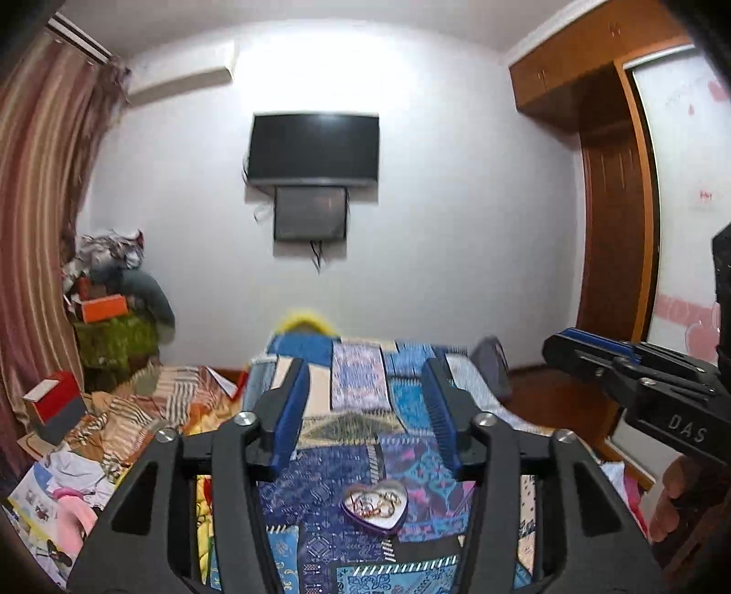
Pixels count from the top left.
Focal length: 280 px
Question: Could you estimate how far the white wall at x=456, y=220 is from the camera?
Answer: 1.64 m.

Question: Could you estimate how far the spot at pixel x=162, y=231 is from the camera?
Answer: 1.38 m.

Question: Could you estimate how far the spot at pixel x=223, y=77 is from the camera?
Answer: 1.20 m.

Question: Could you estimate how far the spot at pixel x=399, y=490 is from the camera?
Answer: 0.36 m.

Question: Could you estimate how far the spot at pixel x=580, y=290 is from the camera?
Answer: 1.80 m.

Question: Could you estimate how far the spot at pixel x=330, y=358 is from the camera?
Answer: 0.90 m.

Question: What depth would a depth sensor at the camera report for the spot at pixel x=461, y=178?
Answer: 1.59 m.

